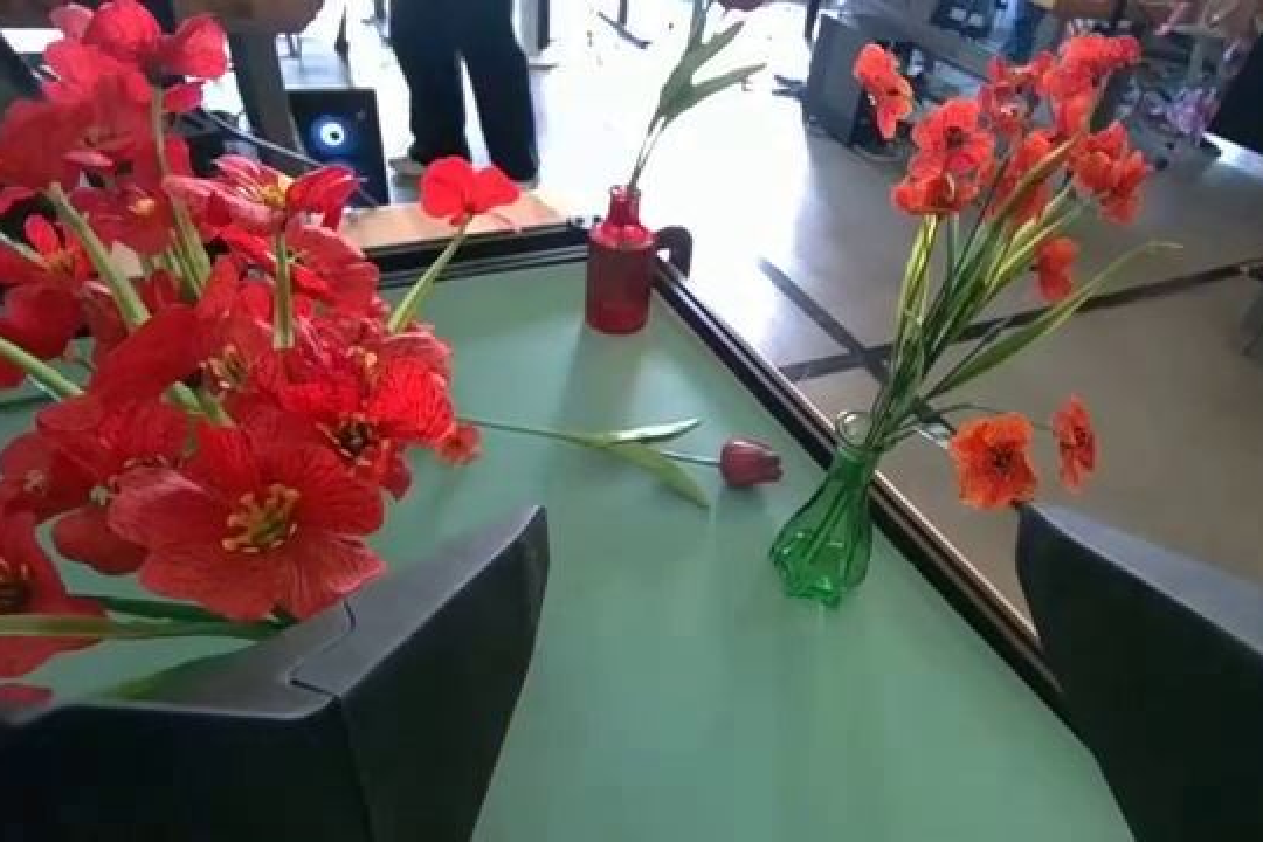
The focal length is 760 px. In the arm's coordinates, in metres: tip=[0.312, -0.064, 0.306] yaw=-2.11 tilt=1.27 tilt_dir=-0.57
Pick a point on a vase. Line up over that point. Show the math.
Vase: pixel (819, 550)
Where the gripper would land: below the image
Gap right in the image ≈ 0.080 m
Gap up in the image ≈ 0.253 m
Image right, in the arm's axes = (cos(yaw), sin(yaw)) = (cos(-2.11), sin(-2.11)) = (-0.513, -0.858)
Image up, in the arm's axes = (-sin(yaw), cos(yaw)) = (0.858, -0.513)
Move = gap right * image right + gap up * image up = 0.080 * (-0.513, -0.858) + 0.253 * (0.858, -0.513) = (0.176, -0.198) m
New position = tip + move = (0.312, -0.064) + (0.176, -0.198) = (0.488, -0.262) m
Distance to move = sqrt(0.176^2 + (-0.198)^2) = 0.265 m
Lined up to begin with (within 0.02 m)? 0.265 >= 0.02, so no
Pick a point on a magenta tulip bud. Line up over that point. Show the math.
Magenta tulip bud: pixel (747, 459)
Where the gripper would land: below the image
Gap right in the image ≈ 0.036 m
Gap up in the image ≈ 0.340 m
Image right, in the arm's axes = (cos(yaw), sin(yaw)) = (cos(-2.11), sin(-2.11)) = (-0.513, -0.858)
Image up, in the arm's axes = (-sin(yaw), cos(yaw)) = (0.858, -0.513)
Move = gap right * image right + gap up * image up = 0.036 * (-0.513, -0.858) + 0.340 * (0.858, -0.513) = (0.273, -0.205) m
New position = tip + move = (0.312, -0.064) + (0.273, -0.205) = (0.585, -0.269) m
Distance to move = sqrt(0.273^2 + (-0.205)^2) = 0.341 m
Lined up to begin with (within 0.02 m)? 0.341 >= 0.02, so no
